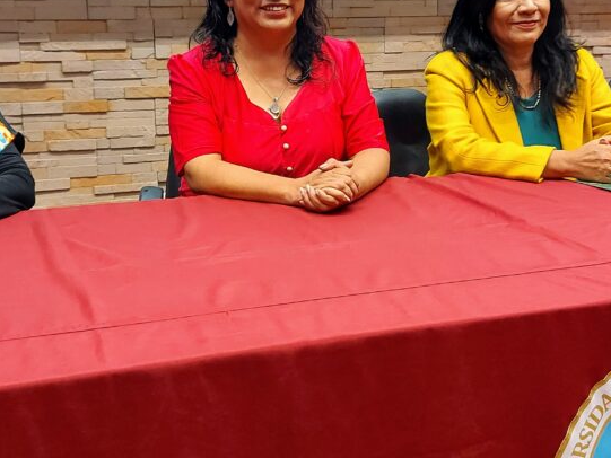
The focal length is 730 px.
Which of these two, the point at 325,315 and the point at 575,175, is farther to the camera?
the point at 575,175

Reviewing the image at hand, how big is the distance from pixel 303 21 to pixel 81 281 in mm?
967

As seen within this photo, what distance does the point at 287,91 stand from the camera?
162cm

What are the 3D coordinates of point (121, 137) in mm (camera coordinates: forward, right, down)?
(2269, -585, -293)

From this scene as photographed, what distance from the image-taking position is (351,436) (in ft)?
2.55

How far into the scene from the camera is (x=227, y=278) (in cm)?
92

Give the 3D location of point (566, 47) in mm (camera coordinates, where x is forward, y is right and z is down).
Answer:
(1807, 651, -455)

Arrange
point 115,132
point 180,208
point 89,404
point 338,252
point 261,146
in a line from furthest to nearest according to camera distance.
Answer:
point 115,132 > point 261,146 > point 180,208 > point 338,252 > point 89,404

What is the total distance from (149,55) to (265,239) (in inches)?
51.7

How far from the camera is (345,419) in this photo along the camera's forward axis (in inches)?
30.4

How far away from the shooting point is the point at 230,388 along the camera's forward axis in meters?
0.73

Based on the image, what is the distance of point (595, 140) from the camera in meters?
1.61

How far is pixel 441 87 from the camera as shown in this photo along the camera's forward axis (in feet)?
5.63

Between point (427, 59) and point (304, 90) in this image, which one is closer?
point (304, 90)

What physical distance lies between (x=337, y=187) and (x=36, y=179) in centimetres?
132

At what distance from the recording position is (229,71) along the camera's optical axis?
1.58 metres

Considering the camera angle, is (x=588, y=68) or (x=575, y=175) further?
(x=588, y=68)

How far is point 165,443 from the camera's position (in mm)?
714

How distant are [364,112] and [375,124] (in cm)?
4

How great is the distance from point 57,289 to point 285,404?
332 millimetres

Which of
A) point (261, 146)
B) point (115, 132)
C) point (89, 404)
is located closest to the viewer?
point (89, 404)

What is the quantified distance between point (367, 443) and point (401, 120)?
4.27ft

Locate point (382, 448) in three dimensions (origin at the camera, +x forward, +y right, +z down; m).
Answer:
(0.79, 0.08, 0.23)
